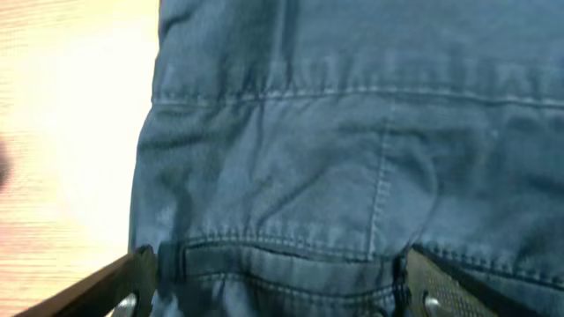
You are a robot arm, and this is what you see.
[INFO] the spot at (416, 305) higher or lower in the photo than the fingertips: lower
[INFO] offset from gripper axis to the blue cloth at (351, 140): 27mm right, then 31mm up
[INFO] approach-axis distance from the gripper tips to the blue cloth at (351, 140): 30mm
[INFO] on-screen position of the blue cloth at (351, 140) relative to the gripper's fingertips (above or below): above
